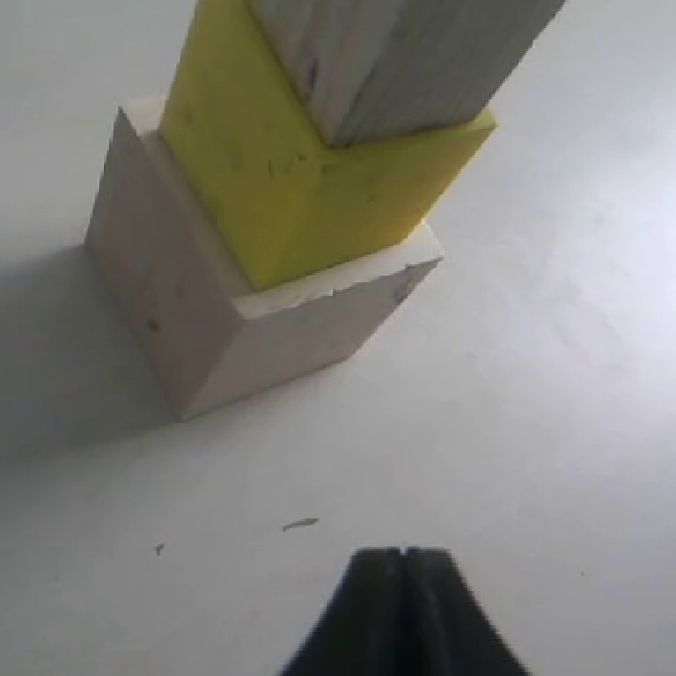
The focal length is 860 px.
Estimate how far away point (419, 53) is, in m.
0.190
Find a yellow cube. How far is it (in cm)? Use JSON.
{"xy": [308, 168], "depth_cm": 21.1}
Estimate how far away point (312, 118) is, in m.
0.208
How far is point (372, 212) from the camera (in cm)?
24.7
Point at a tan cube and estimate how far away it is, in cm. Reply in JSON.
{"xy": [396, 60], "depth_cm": 18.8}
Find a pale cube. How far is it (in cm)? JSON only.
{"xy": [289, 340], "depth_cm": 28.6}
